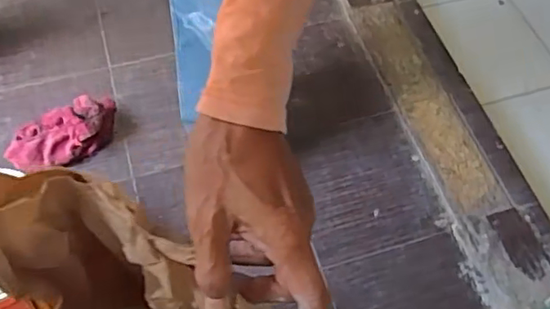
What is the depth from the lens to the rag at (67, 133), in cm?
97.5
